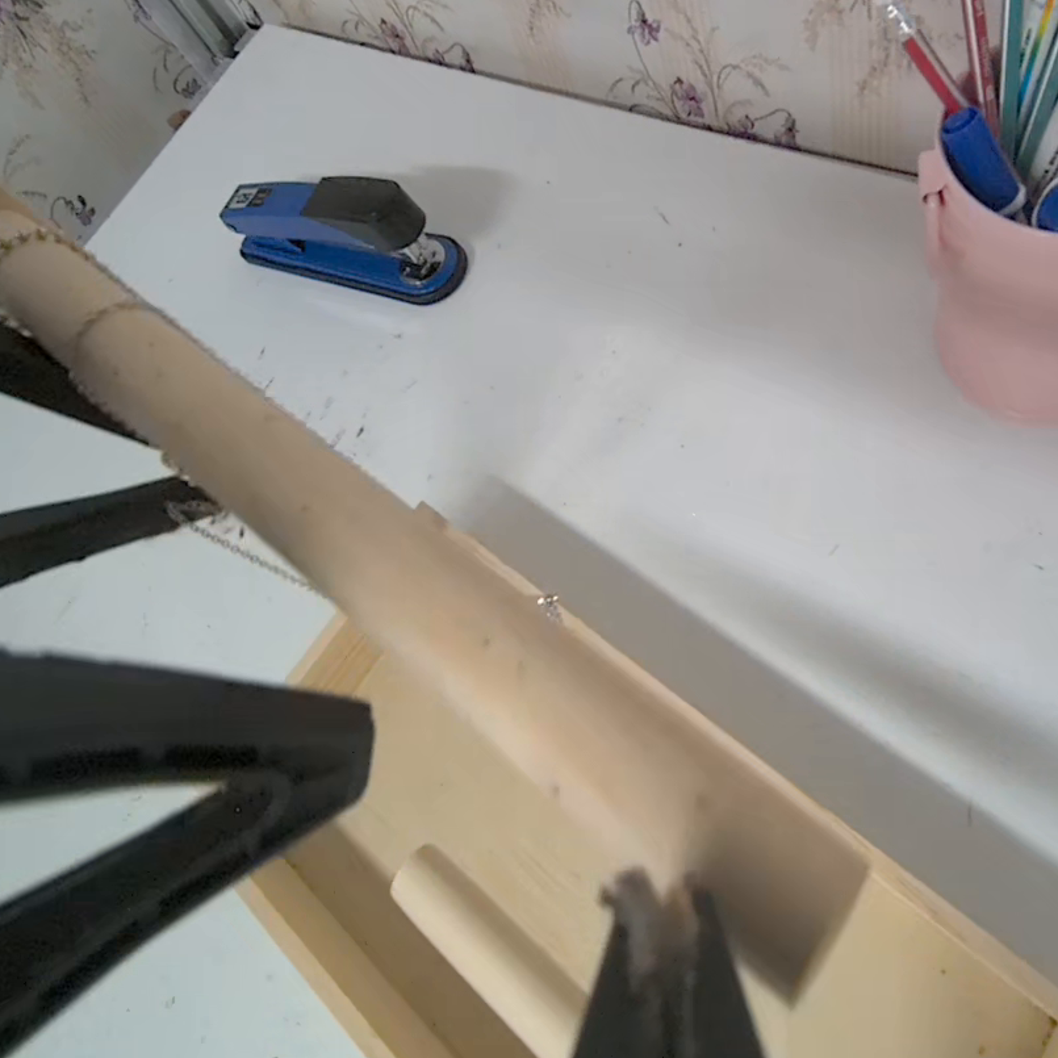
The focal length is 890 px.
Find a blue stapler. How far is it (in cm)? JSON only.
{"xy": [341, 228], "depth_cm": 46.8}
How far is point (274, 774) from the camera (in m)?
0.122
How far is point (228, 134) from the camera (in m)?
0.612
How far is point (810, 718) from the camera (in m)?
0.345
